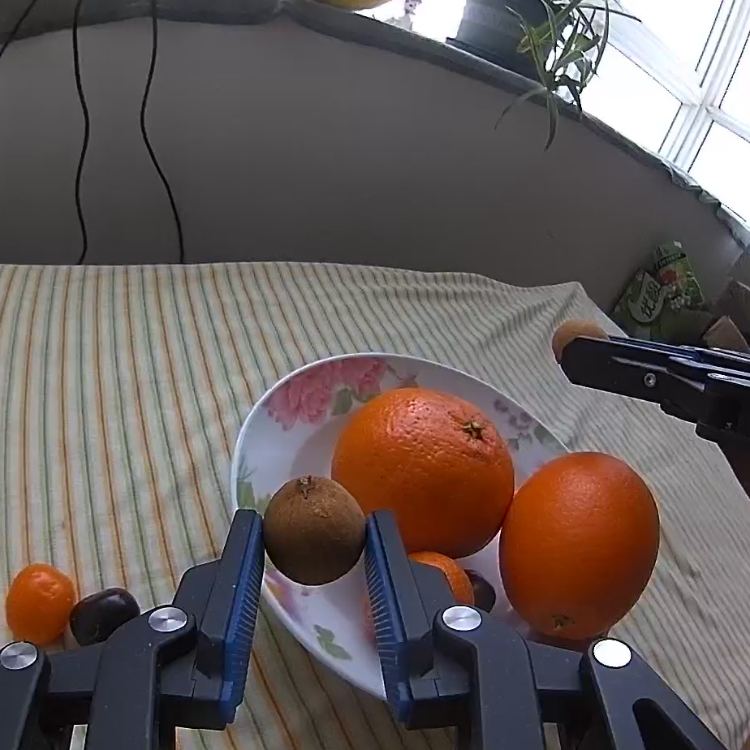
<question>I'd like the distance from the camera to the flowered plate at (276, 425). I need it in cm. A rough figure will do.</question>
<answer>Close to 21 cm.</answer>
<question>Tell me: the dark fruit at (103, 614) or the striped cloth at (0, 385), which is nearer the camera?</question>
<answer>The dark fruit, it seems.</answer>
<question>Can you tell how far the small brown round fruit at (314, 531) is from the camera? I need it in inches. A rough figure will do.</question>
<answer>Maybe 4 in.</answer>
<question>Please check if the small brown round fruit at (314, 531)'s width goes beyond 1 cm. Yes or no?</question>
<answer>Yes</answer>
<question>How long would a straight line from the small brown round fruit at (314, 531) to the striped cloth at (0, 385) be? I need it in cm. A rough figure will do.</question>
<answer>About 19 cm, straight-line.</answer>
